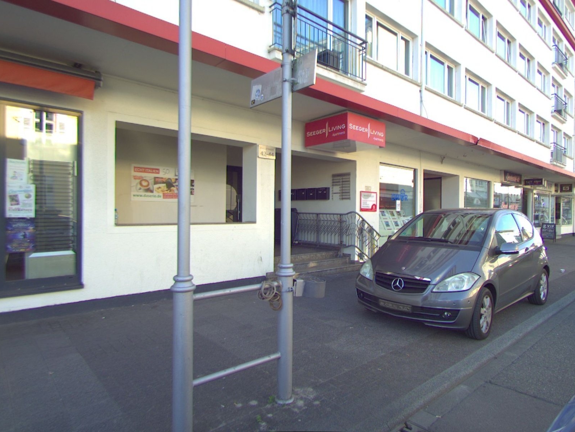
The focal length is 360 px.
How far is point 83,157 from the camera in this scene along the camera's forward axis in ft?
16.8

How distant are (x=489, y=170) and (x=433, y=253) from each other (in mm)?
11987

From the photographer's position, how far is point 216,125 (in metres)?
6.43

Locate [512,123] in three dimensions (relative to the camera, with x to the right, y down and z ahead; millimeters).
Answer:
(10794, -4258, 16612)

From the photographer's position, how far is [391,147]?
32.4 feet

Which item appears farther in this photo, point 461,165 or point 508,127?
point 508,127

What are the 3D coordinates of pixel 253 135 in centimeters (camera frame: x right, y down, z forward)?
(-65, -149, 692)

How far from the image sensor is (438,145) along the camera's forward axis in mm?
10544

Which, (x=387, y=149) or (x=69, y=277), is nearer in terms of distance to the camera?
(x=69, y=277)

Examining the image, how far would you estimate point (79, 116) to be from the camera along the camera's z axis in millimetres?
5148

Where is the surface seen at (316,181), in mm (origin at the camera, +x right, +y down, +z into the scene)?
(832, -949, 10115)

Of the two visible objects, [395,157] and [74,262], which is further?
[395,157]

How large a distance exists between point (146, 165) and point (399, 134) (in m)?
6.16

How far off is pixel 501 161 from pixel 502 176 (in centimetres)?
201

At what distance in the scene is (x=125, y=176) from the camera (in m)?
7.41

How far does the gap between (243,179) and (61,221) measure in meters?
3.26

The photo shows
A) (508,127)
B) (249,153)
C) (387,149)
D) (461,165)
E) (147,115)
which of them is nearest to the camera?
(147,115)

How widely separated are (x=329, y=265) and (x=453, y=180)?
23.9 ft

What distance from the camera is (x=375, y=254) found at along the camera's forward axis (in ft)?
16.9

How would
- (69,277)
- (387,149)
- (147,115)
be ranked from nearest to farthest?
(69,277) → (147,115) → (387,149)

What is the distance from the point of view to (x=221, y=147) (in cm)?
878

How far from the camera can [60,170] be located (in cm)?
518

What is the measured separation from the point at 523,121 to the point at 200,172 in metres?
17.8
